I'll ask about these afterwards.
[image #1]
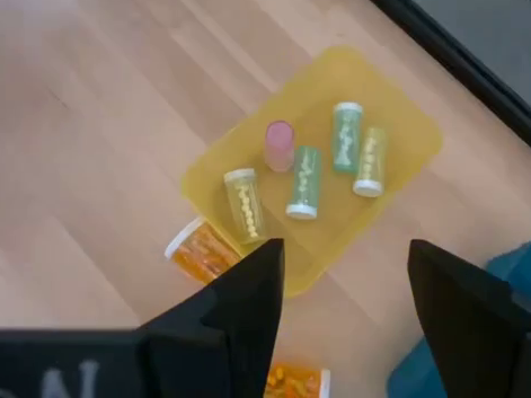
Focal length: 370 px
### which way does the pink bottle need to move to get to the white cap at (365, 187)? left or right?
right

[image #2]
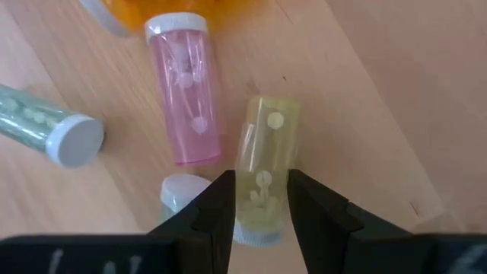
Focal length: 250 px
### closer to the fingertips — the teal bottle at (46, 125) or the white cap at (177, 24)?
the white cap

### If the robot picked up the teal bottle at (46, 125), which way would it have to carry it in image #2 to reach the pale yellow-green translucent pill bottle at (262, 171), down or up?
down

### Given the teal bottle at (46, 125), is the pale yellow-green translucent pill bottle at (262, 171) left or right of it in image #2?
right

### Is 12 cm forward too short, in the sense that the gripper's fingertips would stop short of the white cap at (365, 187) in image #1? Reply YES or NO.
YES

